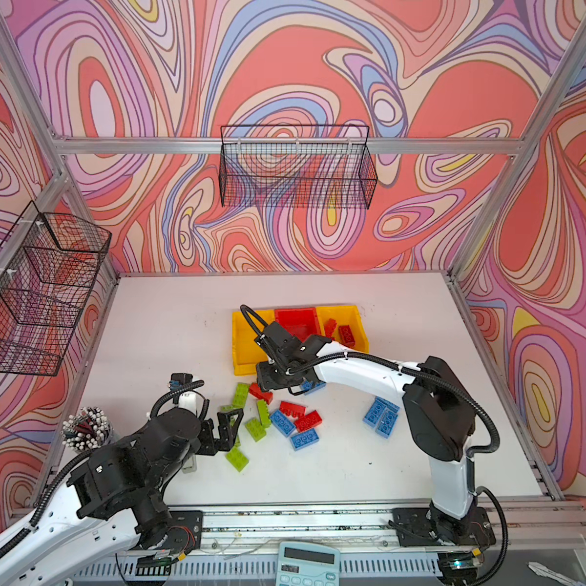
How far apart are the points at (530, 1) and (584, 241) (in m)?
0.508
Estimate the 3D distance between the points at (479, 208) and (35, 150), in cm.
124.3
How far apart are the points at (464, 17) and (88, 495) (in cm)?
111.7
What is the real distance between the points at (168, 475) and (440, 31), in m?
1.028
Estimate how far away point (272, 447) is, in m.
0.865
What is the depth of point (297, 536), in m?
0.741
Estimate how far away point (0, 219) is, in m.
0.756
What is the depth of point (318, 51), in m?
0.804
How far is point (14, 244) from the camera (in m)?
0.762
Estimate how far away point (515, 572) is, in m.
0.695
